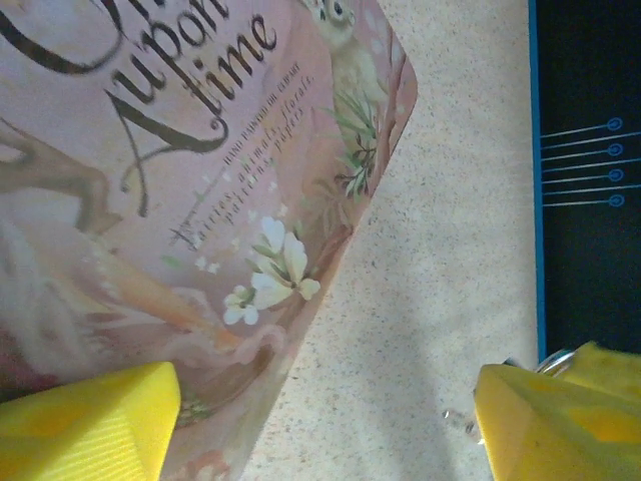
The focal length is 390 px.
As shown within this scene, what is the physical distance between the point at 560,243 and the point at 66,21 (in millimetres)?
690

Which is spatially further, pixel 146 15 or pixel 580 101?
pixel 580 101

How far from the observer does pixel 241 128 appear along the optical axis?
0.117 metres

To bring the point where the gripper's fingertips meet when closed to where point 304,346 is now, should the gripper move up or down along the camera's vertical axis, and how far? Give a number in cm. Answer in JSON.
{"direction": "down", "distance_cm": 3.3}

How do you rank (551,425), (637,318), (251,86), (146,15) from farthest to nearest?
1. (637,318)
2. (251,86)
3. (146,15)
4. (551,425)

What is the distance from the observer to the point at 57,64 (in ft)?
0.275

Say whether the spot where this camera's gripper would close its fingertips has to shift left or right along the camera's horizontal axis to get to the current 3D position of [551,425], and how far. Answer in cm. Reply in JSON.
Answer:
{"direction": "right", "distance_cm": 3.7}

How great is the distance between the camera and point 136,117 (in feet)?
0.314

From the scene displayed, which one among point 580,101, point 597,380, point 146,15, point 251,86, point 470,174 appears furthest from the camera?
point 580,101

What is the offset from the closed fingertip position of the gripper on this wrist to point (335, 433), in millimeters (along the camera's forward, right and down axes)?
(174, 9, 99)

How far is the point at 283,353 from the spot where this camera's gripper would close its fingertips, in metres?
0.038

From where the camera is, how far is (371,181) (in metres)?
0.162

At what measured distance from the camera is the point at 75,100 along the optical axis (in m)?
0.086

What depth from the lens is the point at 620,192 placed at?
0.560m

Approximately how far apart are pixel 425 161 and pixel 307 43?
0.242m

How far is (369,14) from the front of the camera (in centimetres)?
16.1

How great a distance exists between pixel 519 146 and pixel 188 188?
1.780 feet

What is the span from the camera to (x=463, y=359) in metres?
0.406

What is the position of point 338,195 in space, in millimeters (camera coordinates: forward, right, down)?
(146, 7, -16)

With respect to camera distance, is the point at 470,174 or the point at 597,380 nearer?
the point at 597,380

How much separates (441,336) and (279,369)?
0.282m

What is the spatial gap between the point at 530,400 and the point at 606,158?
2.124 ft

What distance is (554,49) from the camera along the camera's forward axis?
0.615m

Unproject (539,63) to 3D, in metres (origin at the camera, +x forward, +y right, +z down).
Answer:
(0.631, 0.358, -0.288)

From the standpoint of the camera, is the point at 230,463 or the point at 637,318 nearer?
the point at 230,463

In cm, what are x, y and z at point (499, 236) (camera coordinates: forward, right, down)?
(47.8, 22.0, -0.4)

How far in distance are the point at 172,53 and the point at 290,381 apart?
0.195m
